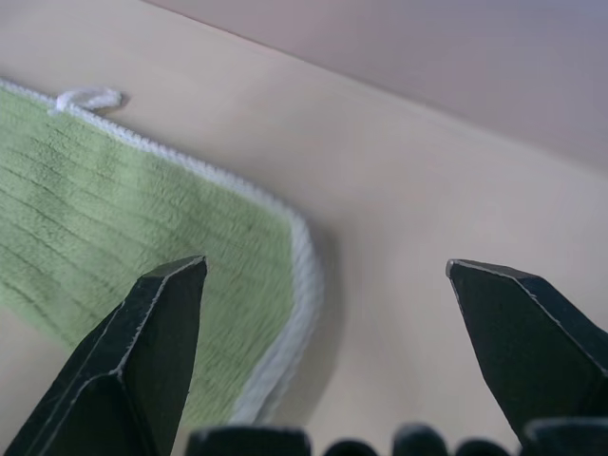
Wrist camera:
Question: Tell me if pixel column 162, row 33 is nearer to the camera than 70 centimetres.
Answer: yep

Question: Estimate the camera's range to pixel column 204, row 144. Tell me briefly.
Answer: Somewhere near 22.4 centimetres.

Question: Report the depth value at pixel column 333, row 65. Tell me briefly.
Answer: Roughly 25.7 centimetres.

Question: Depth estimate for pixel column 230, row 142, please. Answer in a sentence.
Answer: It's roughly 22.4 centimetres from the lens.

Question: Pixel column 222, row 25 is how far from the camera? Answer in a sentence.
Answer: The depth is 28.6 centimetres.

